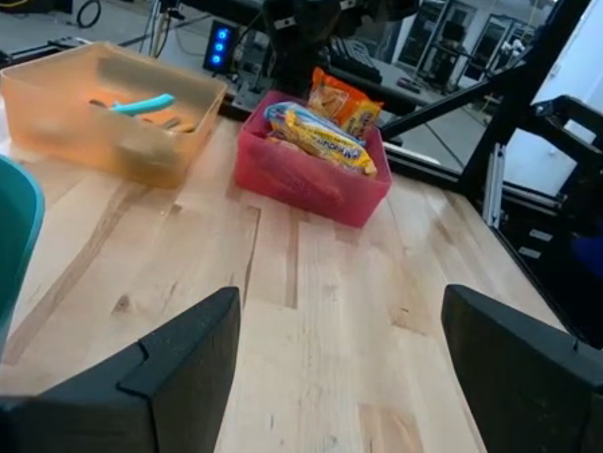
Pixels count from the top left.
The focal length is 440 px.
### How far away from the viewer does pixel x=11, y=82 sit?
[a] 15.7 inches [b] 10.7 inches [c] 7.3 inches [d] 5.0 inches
[a] 15.7 inches

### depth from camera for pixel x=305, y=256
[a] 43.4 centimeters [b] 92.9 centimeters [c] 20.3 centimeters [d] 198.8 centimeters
[a] 43.4 centimeters

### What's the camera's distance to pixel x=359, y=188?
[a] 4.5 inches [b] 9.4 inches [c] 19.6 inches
[c] 19.6 inches

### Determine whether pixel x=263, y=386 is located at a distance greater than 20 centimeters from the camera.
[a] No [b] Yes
[b] Yes

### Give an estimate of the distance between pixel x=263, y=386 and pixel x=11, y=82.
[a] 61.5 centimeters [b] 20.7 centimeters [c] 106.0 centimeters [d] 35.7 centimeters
[d] 35.7 centimeters

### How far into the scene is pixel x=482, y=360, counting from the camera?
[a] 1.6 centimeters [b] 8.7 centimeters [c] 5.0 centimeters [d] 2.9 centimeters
[b] 8.7 centimeters

